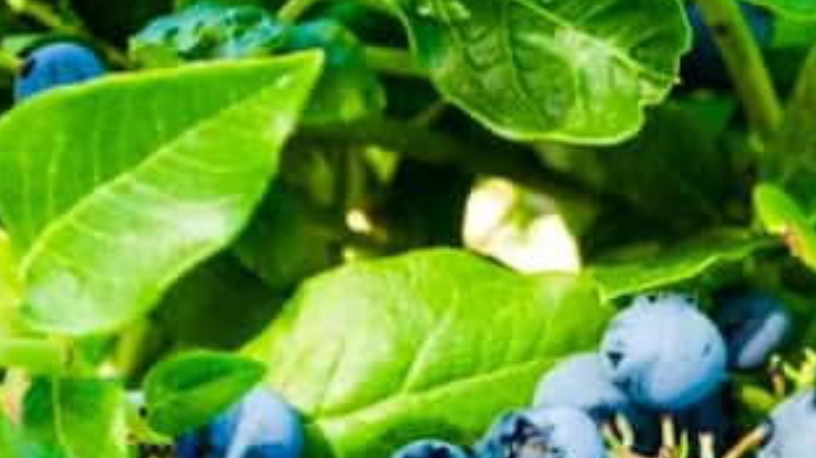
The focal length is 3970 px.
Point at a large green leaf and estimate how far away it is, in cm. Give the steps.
Pixel: (134, 181)
Endpoints: (19, 249), (320, 66)
Size in pixels = √((320 − 19)² + (249 − 66)²) = 352 px
Real size ≈ 4.2 cm
Depth = focal length × real size ÷ size in pixels = 3970 × 4.2 ÷ 352 = 47.4 cm
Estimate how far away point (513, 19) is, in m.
0.56
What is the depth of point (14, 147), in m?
0.47
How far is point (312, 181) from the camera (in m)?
0.66
